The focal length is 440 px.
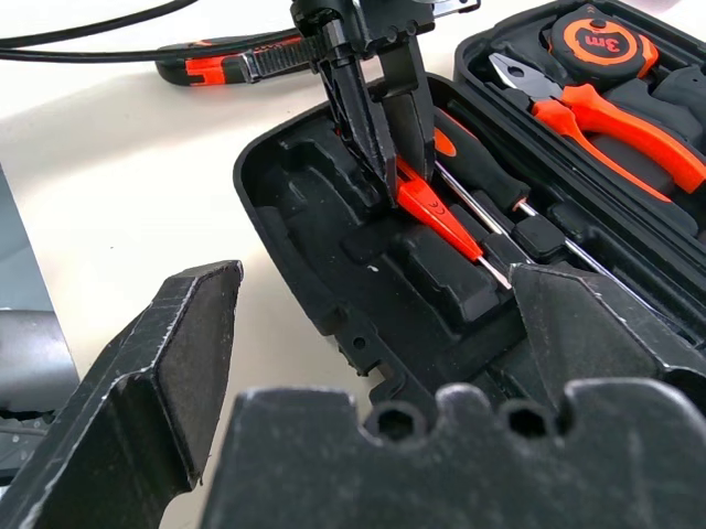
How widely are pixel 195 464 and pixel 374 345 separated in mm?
107

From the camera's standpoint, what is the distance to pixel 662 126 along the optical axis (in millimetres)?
230

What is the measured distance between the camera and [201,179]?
24.8cm

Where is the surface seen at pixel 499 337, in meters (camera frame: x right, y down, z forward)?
(0.064, 0.032, 0.184)

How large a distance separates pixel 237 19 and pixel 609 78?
0.858ft

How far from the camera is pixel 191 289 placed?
0.074 m

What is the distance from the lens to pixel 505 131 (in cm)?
22.7

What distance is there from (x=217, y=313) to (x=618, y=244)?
0.187 meters

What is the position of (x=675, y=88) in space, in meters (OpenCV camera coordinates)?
(0.184, -0.097, 0.242)

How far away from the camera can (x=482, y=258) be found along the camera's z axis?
19.7cm

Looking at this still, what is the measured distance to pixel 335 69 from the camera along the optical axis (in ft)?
0.618

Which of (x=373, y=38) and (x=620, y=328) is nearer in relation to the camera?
(x=620, y=328)

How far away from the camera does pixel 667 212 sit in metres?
0.202

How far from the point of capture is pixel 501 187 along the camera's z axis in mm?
216

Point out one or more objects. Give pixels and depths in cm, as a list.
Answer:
- tape measure (602, 33): 27.3 cm

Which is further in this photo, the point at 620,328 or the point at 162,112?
the point at 162,112

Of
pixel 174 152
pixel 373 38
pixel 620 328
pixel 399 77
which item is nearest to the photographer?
pixel 620 328

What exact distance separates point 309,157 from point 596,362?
0.192 m
